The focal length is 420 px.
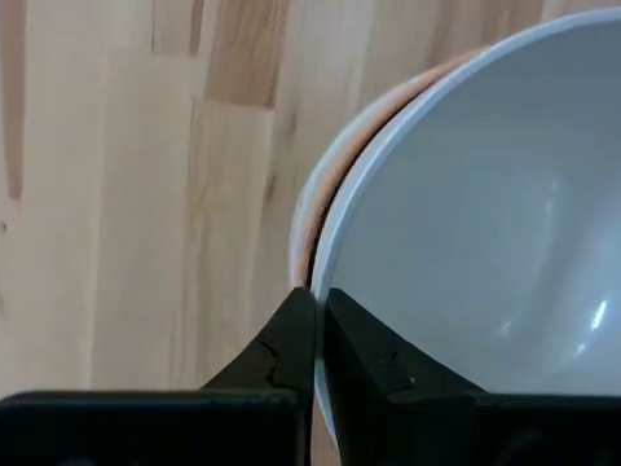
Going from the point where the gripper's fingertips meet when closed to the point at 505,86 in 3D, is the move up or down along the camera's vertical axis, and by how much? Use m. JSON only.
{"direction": "up", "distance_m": 0.060}

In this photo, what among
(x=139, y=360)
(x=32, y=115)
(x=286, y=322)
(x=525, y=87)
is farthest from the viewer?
(x=139, y=360)

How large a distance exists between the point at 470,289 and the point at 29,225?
23.0 centimetres

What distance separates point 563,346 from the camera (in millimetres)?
152

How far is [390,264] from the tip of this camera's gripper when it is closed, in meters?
0.032

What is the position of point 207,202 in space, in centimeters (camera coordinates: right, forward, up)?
(-5.8, 23.3, 1.7)

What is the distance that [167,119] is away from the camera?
0.732 ft

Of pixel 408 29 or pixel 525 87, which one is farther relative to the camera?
pixel 408 29

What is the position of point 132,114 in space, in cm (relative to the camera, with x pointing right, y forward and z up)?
(-9.6, 22.1, 6.4)

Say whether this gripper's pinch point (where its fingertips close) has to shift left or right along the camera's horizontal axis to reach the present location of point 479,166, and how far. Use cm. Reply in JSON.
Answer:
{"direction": "right", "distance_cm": 4.8}

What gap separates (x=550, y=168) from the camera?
13.8 cm

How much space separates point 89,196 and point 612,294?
24.4 centimetres

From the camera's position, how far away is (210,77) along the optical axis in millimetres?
221

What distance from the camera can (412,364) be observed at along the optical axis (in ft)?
0.219

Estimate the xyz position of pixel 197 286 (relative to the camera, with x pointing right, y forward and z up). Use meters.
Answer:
(-0.066, 0.241, -0.031)

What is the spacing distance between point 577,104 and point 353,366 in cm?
10.8

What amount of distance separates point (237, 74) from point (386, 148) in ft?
0.479

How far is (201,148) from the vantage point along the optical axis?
0.227 metres

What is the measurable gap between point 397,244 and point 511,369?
6.6cm

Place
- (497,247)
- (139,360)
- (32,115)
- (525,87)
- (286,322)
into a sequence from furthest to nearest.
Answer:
(139,360) > (32,115) > (497,247) > (525,87) > (286,322)

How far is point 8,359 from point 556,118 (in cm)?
30.0

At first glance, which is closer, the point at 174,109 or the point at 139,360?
the point at 174,109

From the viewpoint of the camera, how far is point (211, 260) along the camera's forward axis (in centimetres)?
23.9

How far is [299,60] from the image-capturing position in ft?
0.731

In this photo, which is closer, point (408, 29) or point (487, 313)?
point (487, 313)

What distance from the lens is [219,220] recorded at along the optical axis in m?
0.235

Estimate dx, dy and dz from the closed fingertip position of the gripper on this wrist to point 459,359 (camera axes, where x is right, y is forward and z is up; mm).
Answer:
(48, 37, -24)
